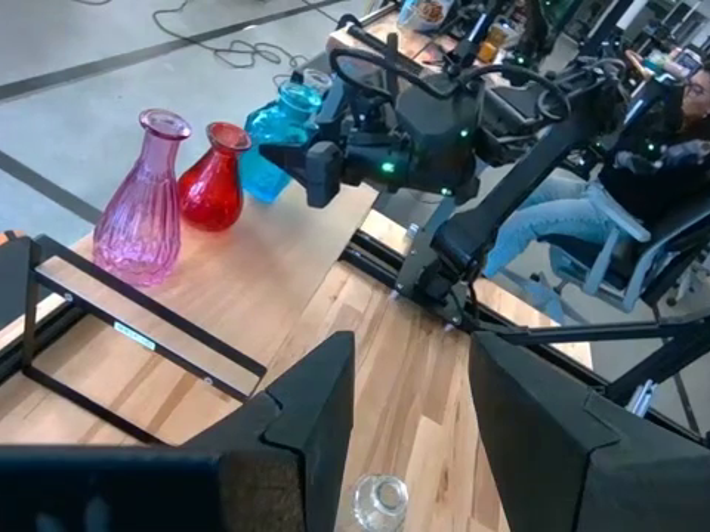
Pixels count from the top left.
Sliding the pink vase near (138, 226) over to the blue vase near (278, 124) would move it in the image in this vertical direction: up.
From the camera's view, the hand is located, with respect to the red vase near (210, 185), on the right.
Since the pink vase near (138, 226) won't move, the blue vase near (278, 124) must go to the left in the image to meet it.
